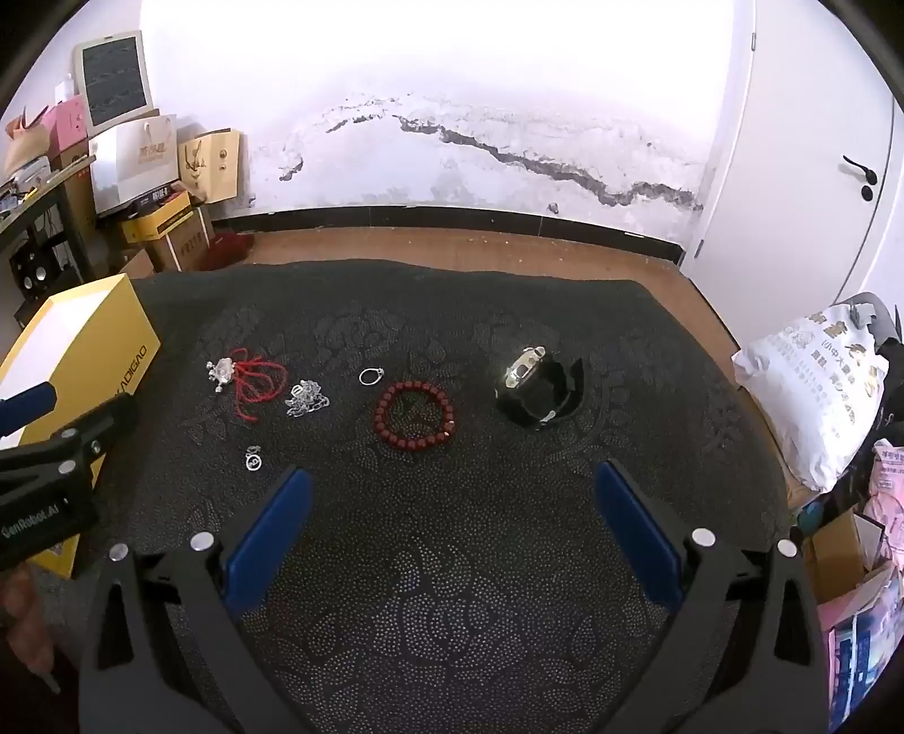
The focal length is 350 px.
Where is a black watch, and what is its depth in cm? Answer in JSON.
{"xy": [535, 393], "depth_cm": 26.4}
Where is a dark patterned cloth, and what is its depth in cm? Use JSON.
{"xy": [453, 587], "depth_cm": 18.9}
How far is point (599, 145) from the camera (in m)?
1.185
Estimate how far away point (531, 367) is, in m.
0.263
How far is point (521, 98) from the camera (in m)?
1.070
